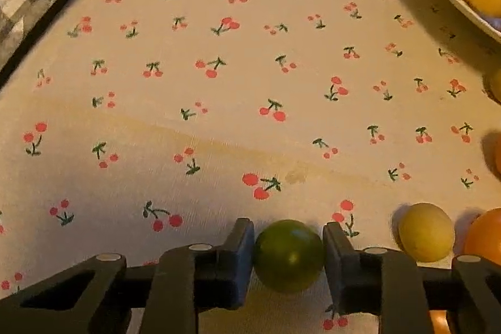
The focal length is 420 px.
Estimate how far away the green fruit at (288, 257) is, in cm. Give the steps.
Actual size: about 2.6 cm
Opposite edges: (288, 219), (288, 292)
Size in pixels = 292 - 219 = 73 px
Depth = focal length * actual size / size in pixels = 420 * 2.6 / 73 = 15.0 cm
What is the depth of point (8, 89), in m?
0.19
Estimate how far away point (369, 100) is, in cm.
23.7
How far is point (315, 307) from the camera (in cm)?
16.4
